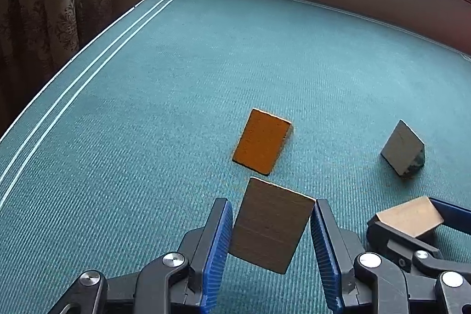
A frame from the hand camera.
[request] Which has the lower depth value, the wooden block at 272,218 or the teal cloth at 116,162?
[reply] The wooden block is the nearer one.
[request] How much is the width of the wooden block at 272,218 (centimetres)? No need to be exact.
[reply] The wooden block at 272,218: about 3 centimetres.
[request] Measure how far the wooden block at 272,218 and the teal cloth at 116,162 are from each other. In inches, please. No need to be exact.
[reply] I'd say 5 inches.
